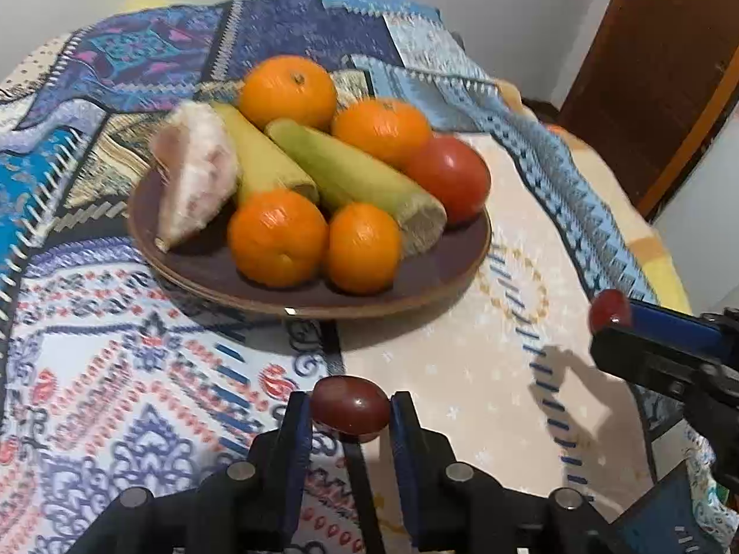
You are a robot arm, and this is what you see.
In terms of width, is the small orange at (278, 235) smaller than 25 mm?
No.
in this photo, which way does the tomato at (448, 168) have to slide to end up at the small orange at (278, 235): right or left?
Left.
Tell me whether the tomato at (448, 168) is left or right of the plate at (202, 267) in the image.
Right.
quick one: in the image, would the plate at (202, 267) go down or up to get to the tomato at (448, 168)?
Up.
